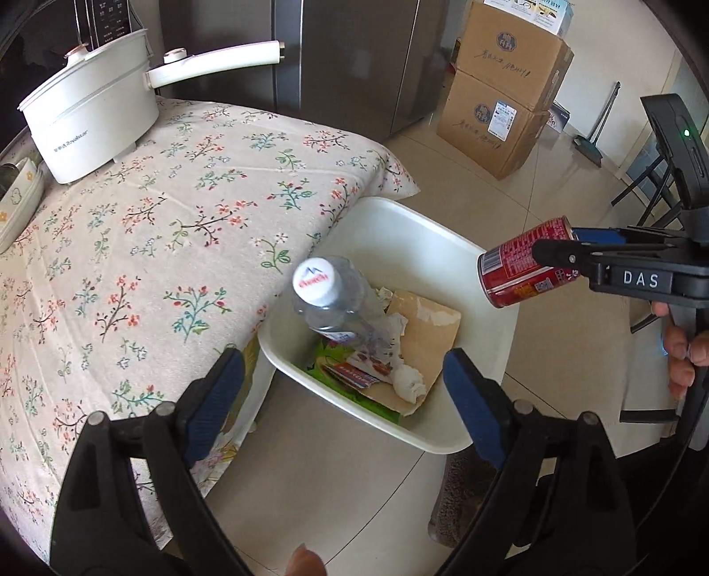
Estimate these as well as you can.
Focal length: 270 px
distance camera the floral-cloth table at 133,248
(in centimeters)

19.2 centimeters.

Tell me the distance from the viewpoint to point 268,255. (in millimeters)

197 millimeters.

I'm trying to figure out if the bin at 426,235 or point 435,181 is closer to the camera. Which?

The bin at 426,235.

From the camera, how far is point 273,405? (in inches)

16.4 inches.

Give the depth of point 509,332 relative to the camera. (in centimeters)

23.7 centimeters.

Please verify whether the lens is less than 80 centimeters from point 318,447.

Yes.

